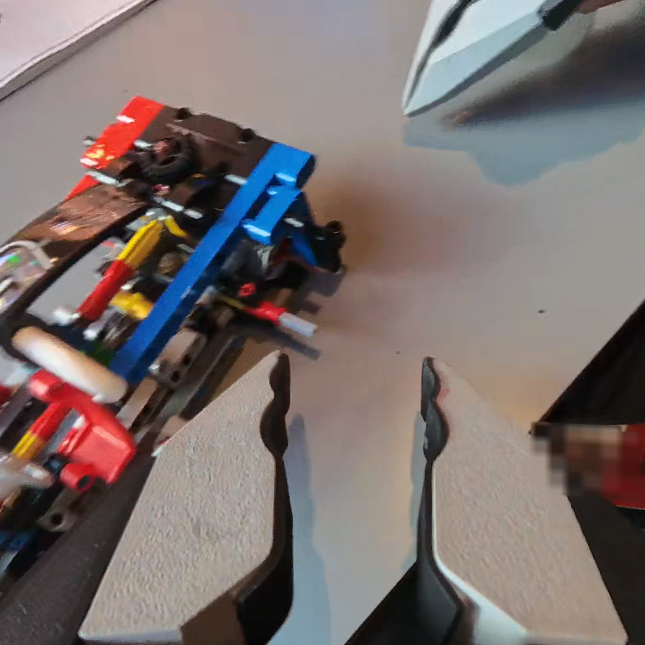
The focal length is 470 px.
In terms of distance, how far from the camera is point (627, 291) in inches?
7.14

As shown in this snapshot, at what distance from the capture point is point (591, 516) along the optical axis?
0.237ft

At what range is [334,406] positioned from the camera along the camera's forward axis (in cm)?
18.5

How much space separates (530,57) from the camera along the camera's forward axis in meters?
0.253

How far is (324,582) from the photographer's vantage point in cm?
15.3

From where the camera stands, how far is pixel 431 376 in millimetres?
120

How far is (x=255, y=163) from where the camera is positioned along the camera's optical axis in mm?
188

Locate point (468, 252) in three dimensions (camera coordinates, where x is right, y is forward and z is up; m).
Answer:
(0.064, 0.206, 0.028)

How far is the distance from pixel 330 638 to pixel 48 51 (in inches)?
14.41

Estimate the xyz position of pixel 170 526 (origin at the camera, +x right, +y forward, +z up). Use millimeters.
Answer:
(-25, 75, -34)

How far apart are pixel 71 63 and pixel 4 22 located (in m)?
0.070

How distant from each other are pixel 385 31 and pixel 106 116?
0.532 ft

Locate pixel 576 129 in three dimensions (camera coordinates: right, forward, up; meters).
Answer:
(0.117, 0.226, 0.085)

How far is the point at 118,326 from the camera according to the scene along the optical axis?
19.2cm

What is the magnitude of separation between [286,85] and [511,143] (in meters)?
0.126

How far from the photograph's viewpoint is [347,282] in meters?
0.212
